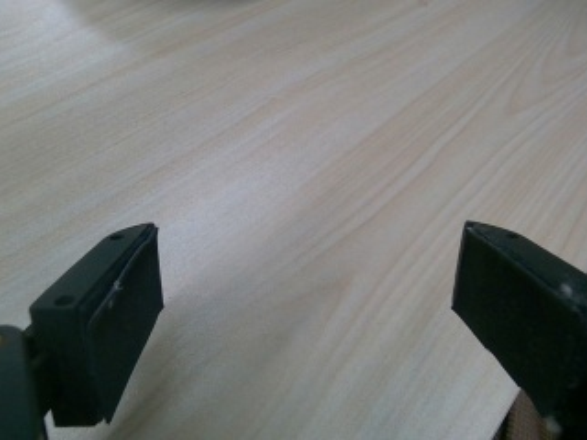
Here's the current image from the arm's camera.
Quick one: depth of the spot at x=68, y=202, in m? 0.130 m.
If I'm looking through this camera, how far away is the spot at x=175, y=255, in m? 0.133 m.
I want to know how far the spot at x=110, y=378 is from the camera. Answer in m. 0.069 m.
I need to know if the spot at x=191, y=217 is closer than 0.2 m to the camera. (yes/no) Yes.
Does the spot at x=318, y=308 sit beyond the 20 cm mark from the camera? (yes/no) No.
